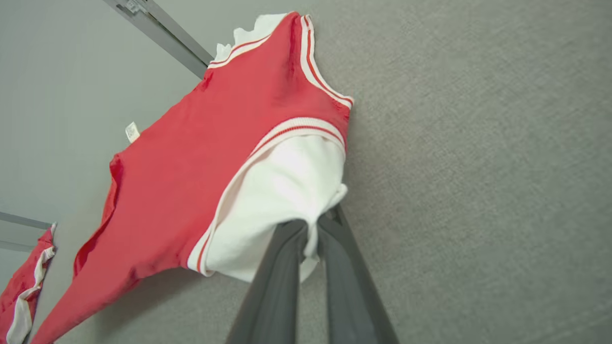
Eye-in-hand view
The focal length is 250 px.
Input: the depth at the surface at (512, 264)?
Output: 0.136 metres
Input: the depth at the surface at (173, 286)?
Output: 0.246 metres
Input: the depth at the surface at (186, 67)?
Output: 0.688 metres
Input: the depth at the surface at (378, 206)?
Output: 0.178 metres
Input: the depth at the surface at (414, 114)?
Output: 0.191 metres
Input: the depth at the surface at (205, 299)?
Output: 0.222 metres
